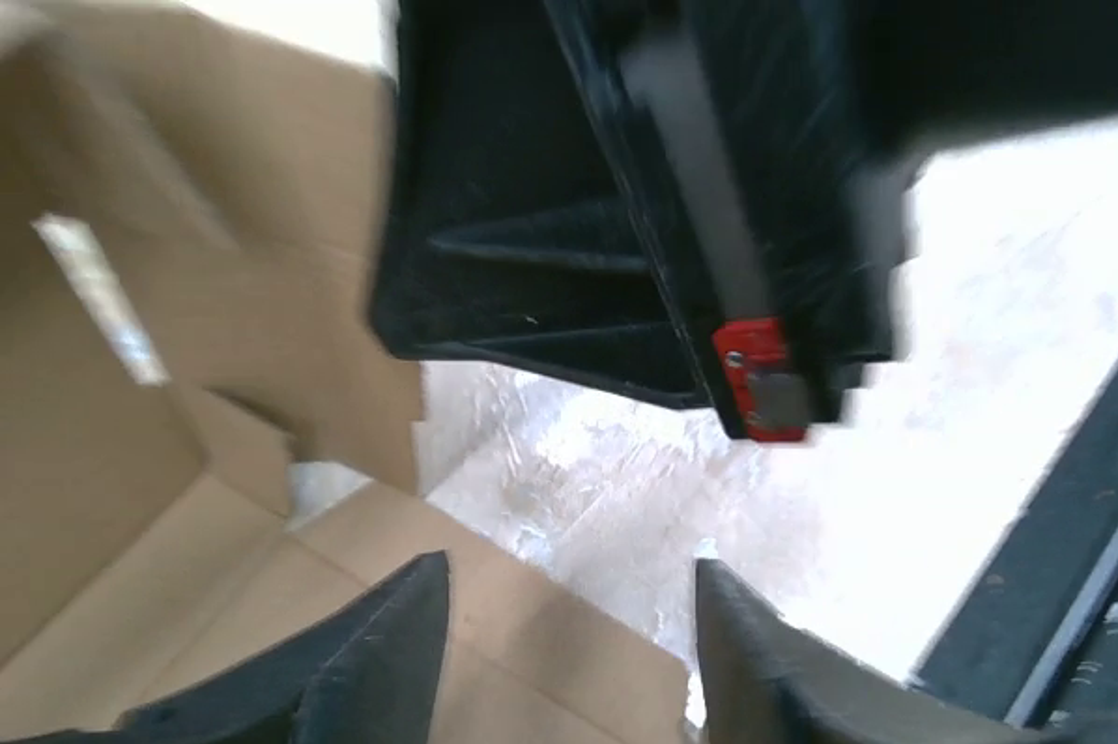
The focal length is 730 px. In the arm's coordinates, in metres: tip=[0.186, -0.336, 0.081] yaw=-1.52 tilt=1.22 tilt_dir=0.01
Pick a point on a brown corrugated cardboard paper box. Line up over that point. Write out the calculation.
Brown corrugated cardboard paper box: pixel (217, 154)
Where the gripper would land: (552, 623)
Gap right in the picture ≈ -0.066 m
Gap up in the picture ≈ 0.062 m
Picture right, in the arm's axes = (cos(yaw), sin(yaw)) = (cos(-1.52), sin(-1.52)) = (0.051, -0.999)
Picture up, in the arm's axes = (-sin(yaw), cos(yaw)) = (0.999, 0.051)
Move = gap right × picture right + gap up × picture up = -0.066 × (0.051, -0.999) + 0.062 × (0.999, 0.051) = (0.059, 0.069) m
Goal = tip + move = (0.186, -0.336) + (0.059, 0.069) = (0.245, -0.267) m
Length of the move = √(0.059² + 0.069²) = 0.091 m
Lined up before the move (within 0.02 m)? 0.091 ≥ 0.02, so no
